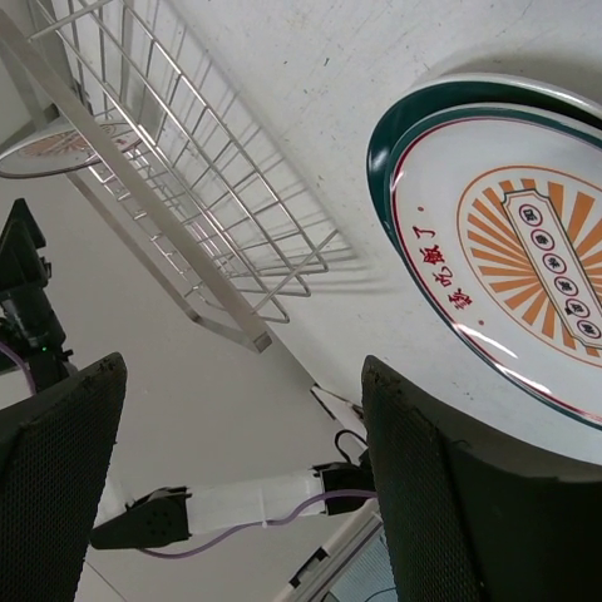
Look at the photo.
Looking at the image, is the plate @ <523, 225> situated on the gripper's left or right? right
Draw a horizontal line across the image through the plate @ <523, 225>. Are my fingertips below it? yes
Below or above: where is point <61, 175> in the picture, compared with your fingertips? above
